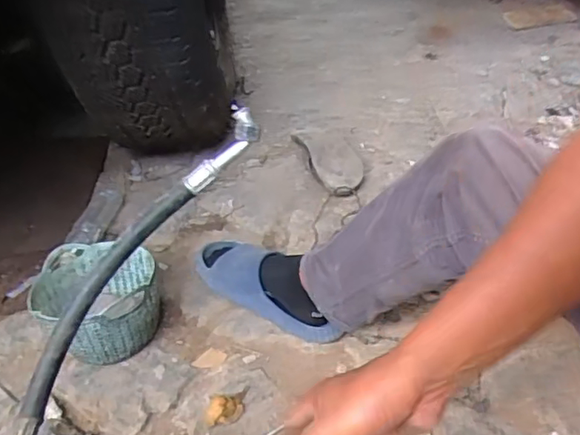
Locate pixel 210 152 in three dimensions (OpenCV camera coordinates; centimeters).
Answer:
(-18.2, -14.8, 132.0)

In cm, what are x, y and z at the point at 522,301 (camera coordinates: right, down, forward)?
(15.5, 5.6, 36.8)

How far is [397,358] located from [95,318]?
1.867 ft

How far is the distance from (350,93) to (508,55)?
451 mm

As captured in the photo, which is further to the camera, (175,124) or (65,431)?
(175,124)

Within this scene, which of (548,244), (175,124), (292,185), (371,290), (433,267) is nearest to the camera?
(548,244)

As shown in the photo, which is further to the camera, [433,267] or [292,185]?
[292,185]

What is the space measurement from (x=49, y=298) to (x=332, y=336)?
0.47 meters

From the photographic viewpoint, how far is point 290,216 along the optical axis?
1137mm

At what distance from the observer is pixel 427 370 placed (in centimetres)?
37.9

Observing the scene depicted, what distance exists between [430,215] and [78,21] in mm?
611

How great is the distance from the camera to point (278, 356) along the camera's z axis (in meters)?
0.92

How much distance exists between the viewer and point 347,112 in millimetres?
1424

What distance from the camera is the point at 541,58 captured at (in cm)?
148.2

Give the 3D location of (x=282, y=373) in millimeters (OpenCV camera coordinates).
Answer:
(-11, 249, 898)

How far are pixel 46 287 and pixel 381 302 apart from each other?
1.798 feet

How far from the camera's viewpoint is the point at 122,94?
38.34 inches

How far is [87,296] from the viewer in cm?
61.2

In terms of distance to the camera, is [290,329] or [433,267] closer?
[433,267]

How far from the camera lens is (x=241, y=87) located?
1543 millimetres

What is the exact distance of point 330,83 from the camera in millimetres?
1515

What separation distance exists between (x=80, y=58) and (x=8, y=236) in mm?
426

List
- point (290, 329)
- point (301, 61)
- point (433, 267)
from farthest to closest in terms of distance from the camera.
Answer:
point (301, 61), point (290, 329), point (433, 267)
